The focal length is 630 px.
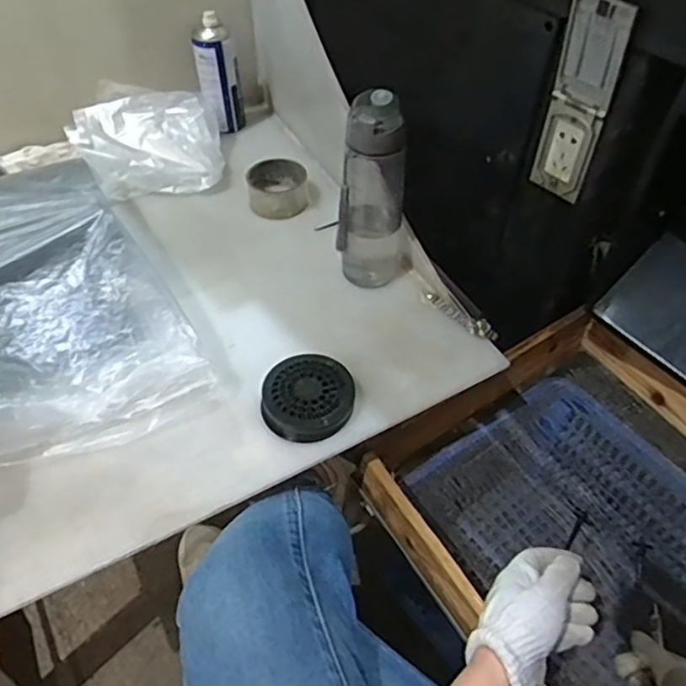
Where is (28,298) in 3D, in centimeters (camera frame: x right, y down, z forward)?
(-34.0, -4.8, 67.8)

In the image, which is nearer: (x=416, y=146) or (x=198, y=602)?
(x=198, y=602)

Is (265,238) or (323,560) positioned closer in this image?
(323,560)

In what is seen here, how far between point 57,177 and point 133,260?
7.01 inches

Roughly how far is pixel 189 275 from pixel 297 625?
19.94 inches

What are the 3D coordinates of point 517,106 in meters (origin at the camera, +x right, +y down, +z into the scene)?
(0.214, -0.289, 0.766)

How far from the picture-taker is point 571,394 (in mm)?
875

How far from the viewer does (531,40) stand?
707 mm

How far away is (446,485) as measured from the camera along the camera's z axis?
786mm

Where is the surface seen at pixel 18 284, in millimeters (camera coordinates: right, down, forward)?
(-352, -63, 679)

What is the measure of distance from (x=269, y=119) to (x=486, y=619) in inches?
32.78

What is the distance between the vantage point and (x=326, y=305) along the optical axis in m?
0.79

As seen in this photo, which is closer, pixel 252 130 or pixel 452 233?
pixel 452 233

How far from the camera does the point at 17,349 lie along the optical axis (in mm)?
654

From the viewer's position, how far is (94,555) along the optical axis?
577mm

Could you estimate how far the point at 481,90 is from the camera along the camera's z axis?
803 mm

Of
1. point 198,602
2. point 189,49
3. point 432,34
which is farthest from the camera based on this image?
point 189,49

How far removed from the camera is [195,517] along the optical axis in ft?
2.00

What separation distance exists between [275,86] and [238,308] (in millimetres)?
414

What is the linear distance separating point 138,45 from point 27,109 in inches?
7.33

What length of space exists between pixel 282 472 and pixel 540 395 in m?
0.42

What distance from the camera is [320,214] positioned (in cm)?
88.9

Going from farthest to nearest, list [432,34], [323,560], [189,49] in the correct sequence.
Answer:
[189,49]
[432,34]
[323,560]
